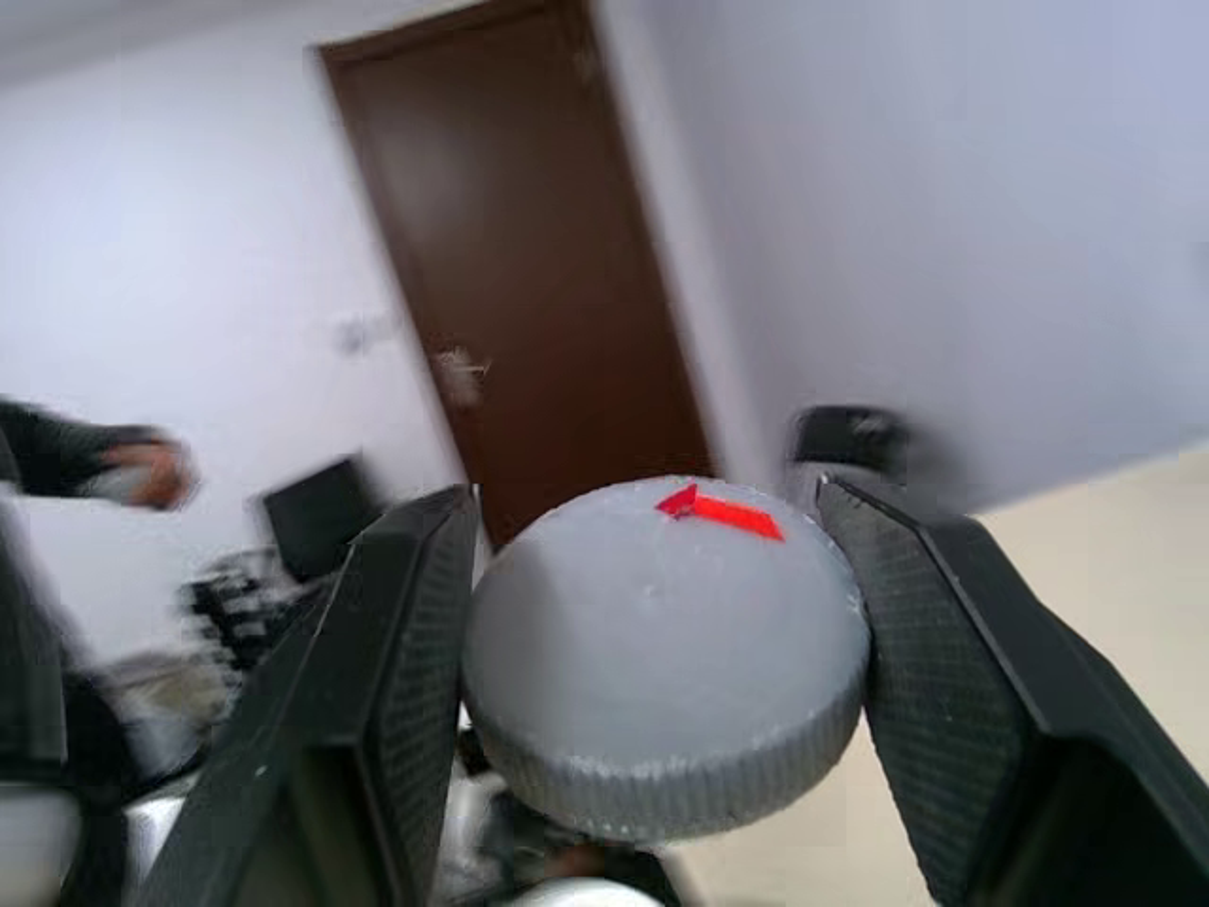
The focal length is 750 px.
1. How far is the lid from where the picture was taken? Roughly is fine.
81 mm
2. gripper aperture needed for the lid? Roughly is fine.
45 mm
